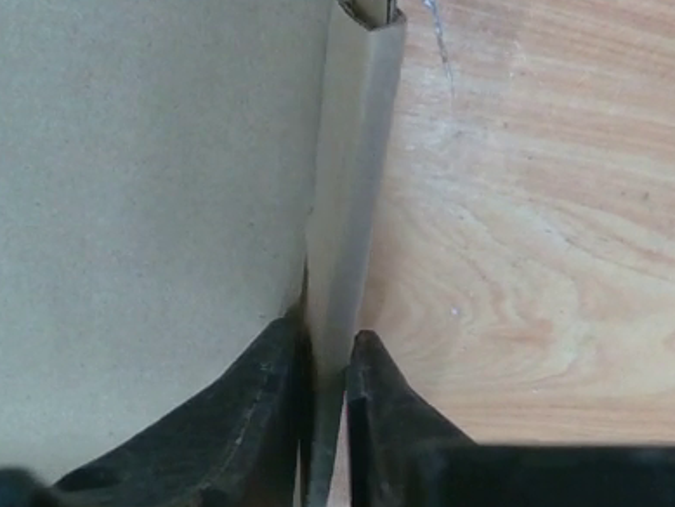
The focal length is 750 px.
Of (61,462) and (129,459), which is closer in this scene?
(129,459)

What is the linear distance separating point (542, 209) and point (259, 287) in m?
0.058

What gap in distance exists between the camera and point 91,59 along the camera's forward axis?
12.9 cm

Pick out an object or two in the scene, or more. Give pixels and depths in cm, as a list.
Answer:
- thin wall (356,131): 12.9 cm

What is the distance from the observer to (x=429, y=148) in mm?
140

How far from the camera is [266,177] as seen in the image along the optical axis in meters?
0.140

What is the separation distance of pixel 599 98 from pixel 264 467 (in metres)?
0.091

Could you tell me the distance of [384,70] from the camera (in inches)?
4.91

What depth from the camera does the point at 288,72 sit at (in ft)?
0.433

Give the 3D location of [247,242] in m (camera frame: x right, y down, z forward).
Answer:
(-0.017, -0.002, 0.145)

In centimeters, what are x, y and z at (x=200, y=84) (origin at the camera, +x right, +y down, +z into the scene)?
(-2.4, -3.0, 13.2)

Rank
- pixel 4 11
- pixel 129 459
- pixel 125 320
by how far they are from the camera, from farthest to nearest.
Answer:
pixel 125 320 > pixel 4 11 > pixel 129 459

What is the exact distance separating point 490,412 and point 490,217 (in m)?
0.047

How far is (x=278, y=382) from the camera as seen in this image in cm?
11.3

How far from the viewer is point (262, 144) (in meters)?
0.137

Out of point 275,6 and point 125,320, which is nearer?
point 275,6

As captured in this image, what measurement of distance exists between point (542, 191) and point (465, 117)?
0.073 ft

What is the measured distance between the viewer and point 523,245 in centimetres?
14.9
